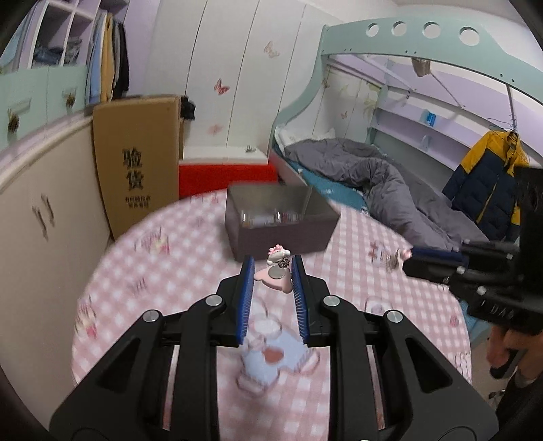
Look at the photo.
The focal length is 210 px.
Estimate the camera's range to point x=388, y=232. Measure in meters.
about 0.399 m

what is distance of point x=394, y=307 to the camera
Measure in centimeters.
about 23.3 cm

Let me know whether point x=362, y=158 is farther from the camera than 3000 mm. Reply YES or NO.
NO

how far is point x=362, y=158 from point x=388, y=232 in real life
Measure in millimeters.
about 1043 mm

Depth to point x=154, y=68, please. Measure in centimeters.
about 109.1 cm

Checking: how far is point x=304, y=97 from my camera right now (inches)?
about 64.8 in

